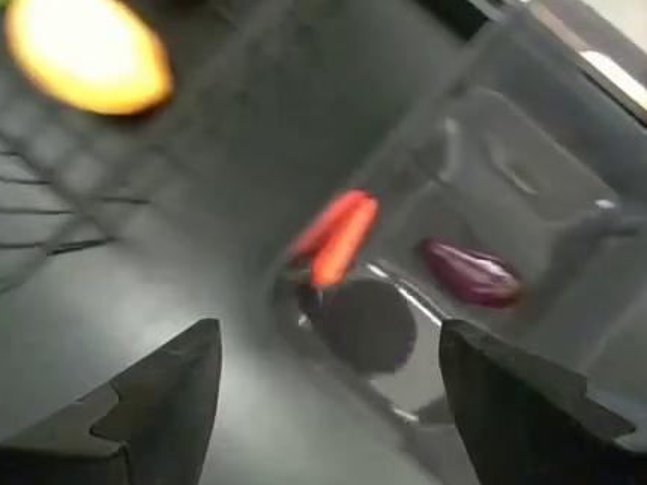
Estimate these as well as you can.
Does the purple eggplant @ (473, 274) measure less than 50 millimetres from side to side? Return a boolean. true
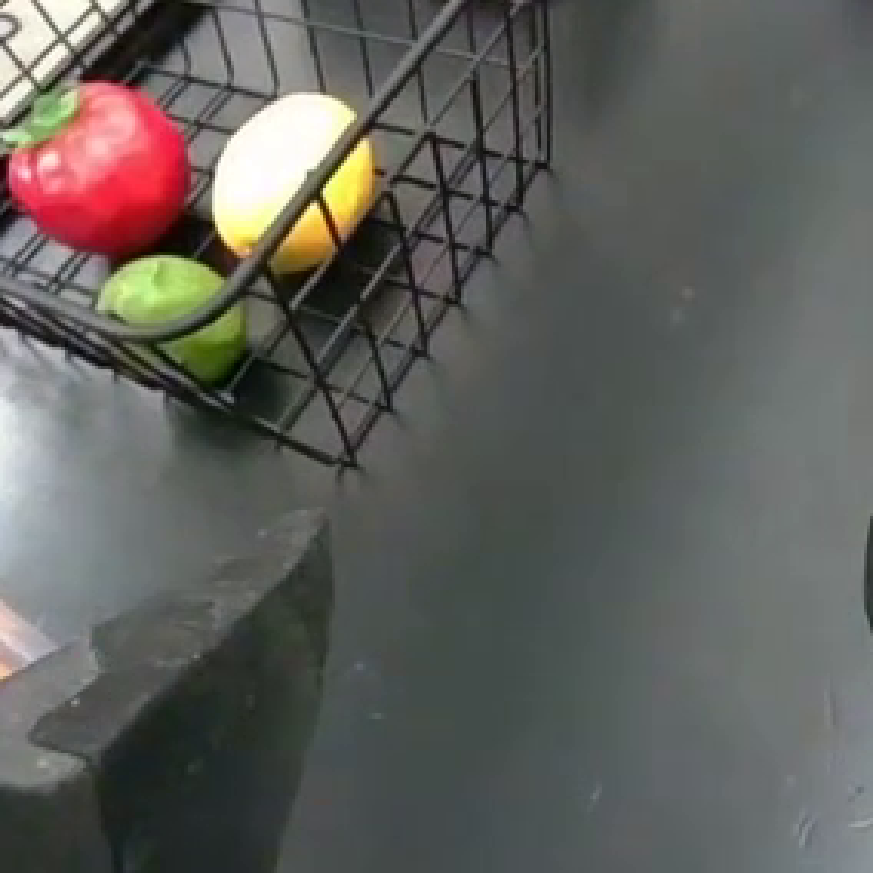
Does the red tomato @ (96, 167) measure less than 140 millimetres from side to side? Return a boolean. true
